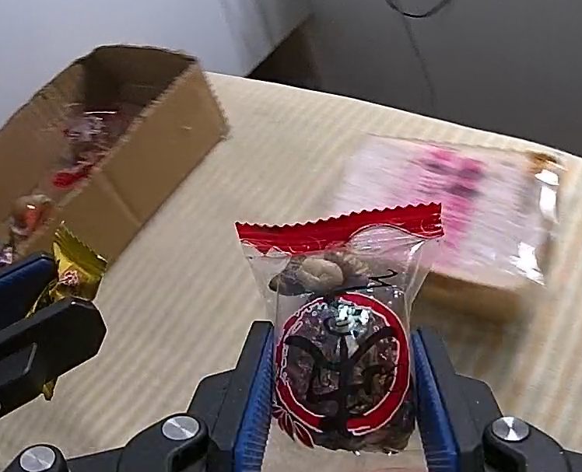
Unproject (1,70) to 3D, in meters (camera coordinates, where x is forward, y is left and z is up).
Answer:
(0.369, 0.273, 0.148)

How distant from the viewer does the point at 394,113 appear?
0.998 ft

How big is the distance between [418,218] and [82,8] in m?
0.440

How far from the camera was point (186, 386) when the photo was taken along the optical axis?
230 mm

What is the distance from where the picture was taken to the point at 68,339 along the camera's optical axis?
114 millimetres

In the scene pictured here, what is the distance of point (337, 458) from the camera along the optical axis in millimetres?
104

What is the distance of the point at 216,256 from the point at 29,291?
0.148 metres

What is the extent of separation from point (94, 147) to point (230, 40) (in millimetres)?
326

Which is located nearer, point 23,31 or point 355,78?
point 23,31

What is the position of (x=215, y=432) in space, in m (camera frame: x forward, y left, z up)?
(0.080, 0.014, -0.035)

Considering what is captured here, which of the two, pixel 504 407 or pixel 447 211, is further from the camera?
pixel 447 211

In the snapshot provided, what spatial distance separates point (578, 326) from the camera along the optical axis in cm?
18.5

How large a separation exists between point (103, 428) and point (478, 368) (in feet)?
0.622

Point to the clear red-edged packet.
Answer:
(341, 371)

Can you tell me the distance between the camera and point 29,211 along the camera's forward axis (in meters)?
0.339

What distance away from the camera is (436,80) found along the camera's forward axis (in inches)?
25.45

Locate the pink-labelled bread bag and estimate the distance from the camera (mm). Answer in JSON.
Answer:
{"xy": [454, 207], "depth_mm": 204}

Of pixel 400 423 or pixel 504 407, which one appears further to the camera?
pixel 504 407

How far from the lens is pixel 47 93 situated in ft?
1.220
